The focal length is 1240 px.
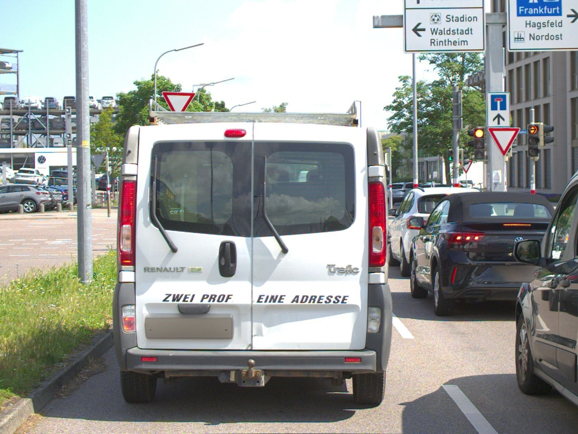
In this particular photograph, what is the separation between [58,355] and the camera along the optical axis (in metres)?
9.97

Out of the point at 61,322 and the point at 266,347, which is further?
the point at 61,322

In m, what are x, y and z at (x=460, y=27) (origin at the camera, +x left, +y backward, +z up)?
(-4.38, -31.49, 4.79)

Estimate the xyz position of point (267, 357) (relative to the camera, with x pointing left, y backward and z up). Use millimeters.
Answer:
(138, -7993, -902)

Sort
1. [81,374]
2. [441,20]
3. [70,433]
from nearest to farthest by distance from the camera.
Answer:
[70,433]
[81,374]
[441,20]

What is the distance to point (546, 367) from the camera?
29.2ft

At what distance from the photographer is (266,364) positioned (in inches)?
314

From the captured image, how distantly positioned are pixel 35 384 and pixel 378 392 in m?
2.41

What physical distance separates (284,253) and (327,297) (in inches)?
15.8

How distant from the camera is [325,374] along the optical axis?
26.0 ft

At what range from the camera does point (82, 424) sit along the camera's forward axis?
26.5ft

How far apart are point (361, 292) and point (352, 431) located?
89 centimetres

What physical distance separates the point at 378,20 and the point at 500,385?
22.4 m

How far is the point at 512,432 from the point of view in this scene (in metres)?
7.90

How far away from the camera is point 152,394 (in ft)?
27.8

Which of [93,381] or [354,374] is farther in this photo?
[93,381]

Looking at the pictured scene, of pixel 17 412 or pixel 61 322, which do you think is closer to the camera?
pixel 17 412

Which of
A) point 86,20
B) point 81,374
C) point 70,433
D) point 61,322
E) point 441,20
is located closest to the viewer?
point 70,433

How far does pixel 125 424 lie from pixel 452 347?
16.1 feet

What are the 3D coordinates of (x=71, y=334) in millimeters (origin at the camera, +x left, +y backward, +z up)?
(1845, -10506, -988)

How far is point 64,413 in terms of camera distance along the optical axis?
27.3 ft

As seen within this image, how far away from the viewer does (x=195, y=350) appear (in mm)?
8020

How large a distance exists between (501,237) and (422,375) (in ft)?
14.8
